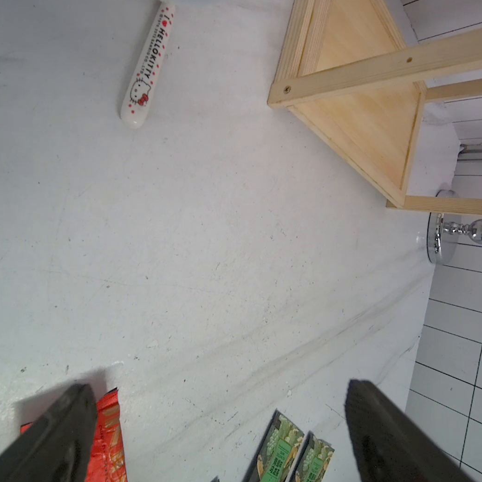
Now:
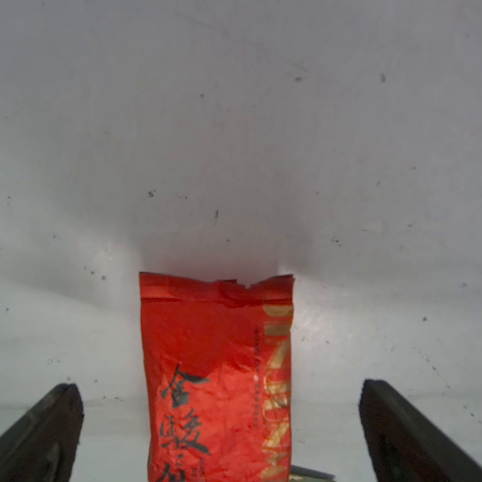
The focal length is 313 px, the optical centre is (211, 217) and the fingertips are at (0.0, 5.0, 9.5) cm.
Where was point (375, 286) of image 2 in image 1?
[159, 374]
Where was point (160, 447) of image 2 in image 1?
out of view
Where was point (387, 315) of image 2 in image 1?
[167, 386]
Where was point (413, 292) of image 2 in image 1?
[176, 370]
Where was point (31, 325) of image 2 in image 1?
out of view
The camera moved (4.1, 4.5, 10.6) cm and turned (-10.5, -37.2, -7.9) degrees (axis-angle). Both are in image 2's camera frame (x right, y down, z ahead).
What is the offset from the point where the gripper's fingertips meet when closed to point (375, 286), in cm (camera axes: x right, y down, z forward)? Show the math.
Same point in image 1: (159, 374)
Lens distortion: small, but non-square pixels can throw off triangulation
Estimated depth ≈ 12.3 cm
Right of the camera ≈ 6.4 cm
Down from the camera ≈ 2.5 cm
From the fingertips = (right, down, depth) − fingertips = (6.4, 2.5, 12.3) − (0.0, 5.0, 9.5) = (6.4, -2.5, 2.8) cm
Between the fingers? no
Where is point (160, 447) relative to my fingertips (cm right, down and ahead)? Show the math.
Same point in image 1: out of view, so can't triangulate
Estimated depth ≈ 11.6 cm
Right of the camera ≈ -1.9 cm
Down from the camera ≈ 8.0 cm
From the fingertips = (right, down, depth) − fingertips = (-1.9, 8.0, 11.6) − (0.0, 5.0, 9.5) = (-1.9, 3.0, 2.1) cm
Between the fingers? no
